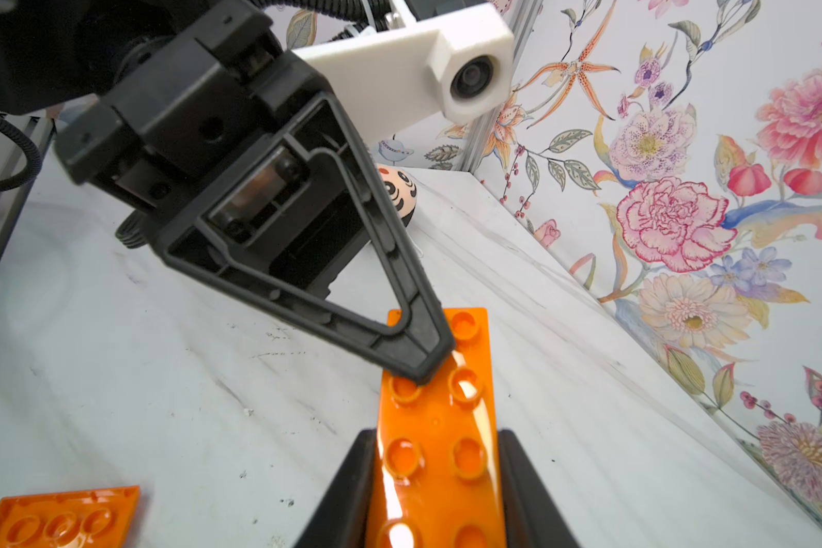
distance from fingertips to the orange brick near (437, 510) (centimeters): 2.0
